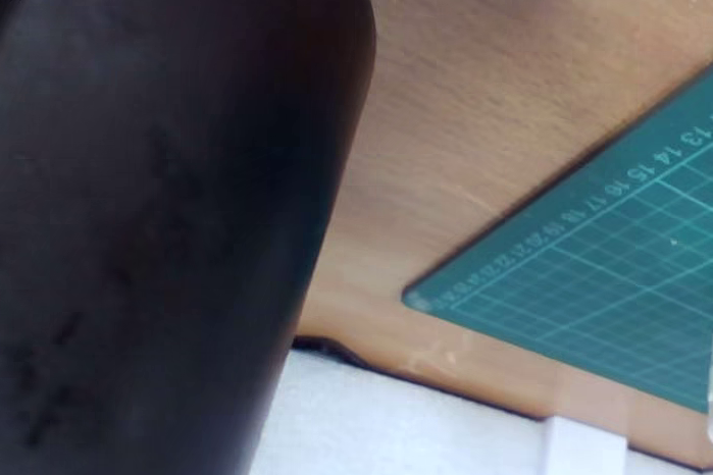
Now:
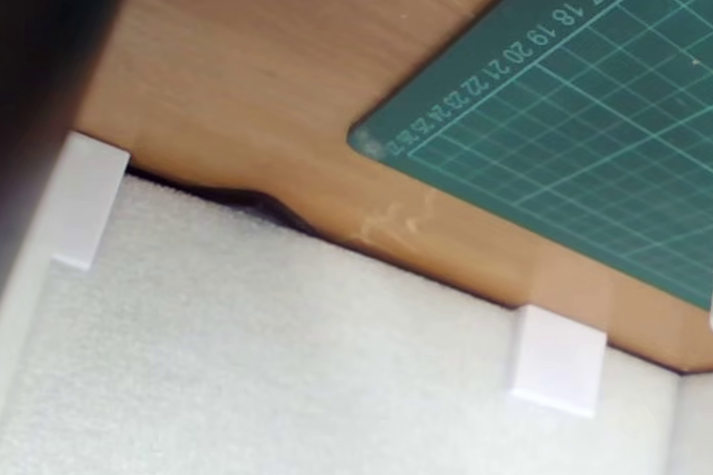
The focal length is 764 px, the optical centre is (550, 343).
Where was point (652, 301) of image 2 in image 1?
[663, 408]
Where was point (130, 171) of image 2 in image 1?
hidden
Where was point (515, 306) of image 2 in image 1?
[543, 418]
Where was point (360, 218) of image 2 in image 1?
[408, 354]
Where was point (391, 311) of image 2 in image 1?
[434, 428]
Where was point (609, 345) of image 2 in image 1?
[630, 448]
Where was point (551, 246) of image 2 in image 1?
[571, 368]
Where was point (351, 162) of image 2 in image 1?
[403, 314]
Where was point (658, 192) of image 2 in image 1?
[657, 327]
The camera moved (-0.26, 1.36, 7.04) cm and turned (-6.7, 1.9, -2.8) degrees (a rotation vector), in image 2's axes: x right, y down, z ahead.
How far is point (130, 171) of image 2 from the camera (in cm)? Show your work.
In image 1: hidden, so can't triangulate
Depth by eye ≈ 44.4 cm
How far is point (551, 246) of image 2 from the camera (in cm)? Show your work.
In image 1: (571, 368)
Lens distortion: small
Without the rotation = (571, 368) rotated by (6.7, -1.9, 2.8) degrees = (547, 279)
Shift in y = 279 − 246 = 33 px
Pixels from centre = 279 − 343 = -64 px
Depth = (focal length × move down − pixels from centre × move ahead) / shift = (764 × 1.36 − (-64) × 7.04) / 33 = (1039.04 − (-450.56)) / 33 = 1489.6 / 33 = 45.1 cm
